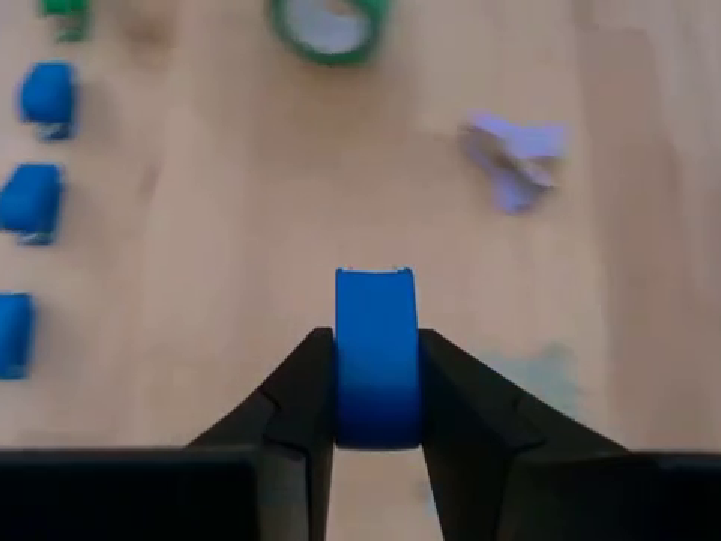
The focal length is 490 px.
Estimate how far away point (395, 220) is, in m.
0.25
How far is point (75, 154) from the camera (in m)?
0.25
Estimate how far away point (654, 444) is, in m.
0.23
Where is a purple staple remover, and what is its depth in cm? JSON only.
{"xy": [506, 148], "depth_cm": 23.9}
